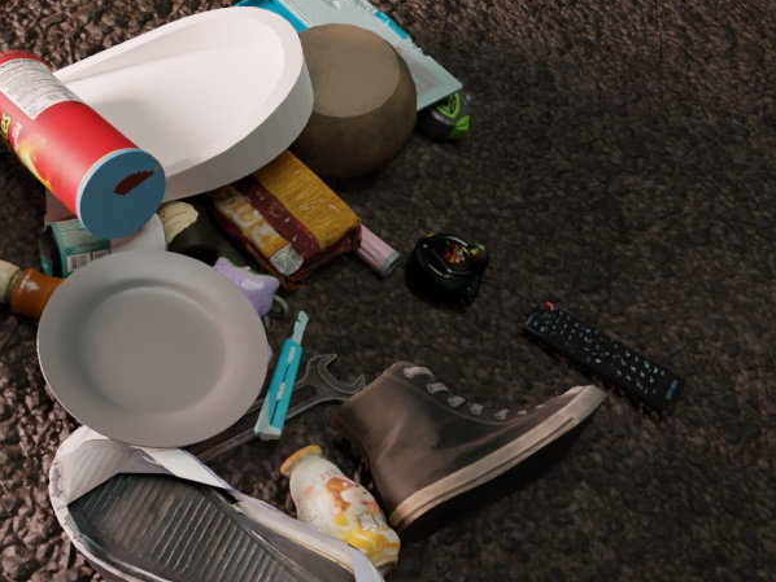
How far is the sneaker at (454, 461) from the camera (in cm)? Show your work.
Opposite edges: (387, 519), (606, 395)
Actual size parallel to the image plane ≈ 20.7 cm
Size in pixels = √((606 - 387)² + (519 - 395)²) = 252 px
Focal length ≈ 1190 px
Distance = focal length × actual size / size in pixels = 1190 × 20.7 / 252 = 97.8 cm
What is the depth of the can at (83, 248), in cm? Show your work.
Opposite edges: (40, 253), (164, 228)
Actual size parallel to the image plane ≈ 10.9 cm
Size in pixels = √((164 - 40)² + (253 - 228)²) = 126 px
Distance = focal length × actual size / size in pixels = 1190 × 10.9 / 126 = 102.9 cm
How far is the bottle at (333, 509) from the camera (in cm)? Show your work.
Opposite edges: (283, 461), (396, 564)
Actual size parallel to the image plane ≈ 11.5 cm
Size in pixels = √((396 - 283)² + (564 - 461)²) = 153 px
Distance = focal length × actual size / size in pixels = 1190 × 11.5 / 153 = 89.4 cm
